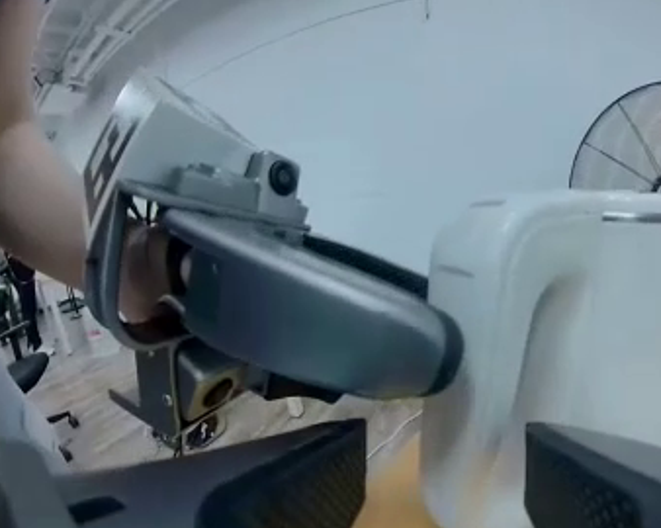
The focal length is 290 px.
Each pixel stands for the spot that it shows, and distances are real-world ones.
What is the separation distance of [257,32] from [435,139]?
58.27 inches

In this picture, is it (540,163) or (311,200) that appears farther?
(311,200)

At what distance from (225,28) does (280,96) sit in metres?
0.880

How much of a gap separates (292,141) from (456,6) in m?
1.159

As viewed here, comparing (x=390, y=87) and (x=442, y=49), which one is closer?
(x=442, y=49)

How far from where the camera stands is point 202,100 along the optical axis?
2.155 metres

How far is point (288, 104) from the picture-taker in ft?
5.701

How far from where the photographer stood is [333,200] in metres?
1.692

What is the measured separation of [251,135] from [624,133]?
2.008 meters

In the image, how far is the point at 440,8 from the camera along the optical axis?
1.149 meters

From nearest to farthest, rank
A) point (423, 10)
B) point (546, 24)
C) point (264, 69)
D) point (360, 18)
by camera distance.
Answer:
point (546, 24)
point (423, 10)
point (360, 18)
point (264, 69)

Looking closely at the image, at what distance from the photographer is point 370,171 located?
1.530m

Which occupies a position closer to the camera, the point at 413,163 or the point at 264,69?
the point at 413,163

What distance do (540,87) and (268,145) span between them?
156.4 centimetres

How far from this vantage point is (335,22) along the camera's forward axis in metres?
1.480

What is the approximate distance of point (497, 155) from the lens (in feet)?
3.760

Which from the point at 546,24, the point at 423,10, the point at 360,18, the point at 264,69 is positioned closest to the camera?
the point at 546,24

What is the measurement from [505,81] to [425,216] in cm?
76.3

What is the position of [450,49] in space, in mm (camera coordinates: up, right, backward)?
(1055, 497, -1170)

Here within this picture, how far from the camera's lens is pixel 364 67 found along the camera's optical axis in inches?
56.55

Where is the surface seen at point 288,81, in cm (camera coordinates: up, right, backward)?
(108.6, -31.3, -171.3)

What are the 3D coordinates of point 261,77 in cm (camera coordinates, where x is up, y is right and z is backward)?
(117.4, -51.2, -182.2)

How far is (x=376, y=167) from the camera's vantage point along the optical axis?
59.30 inches
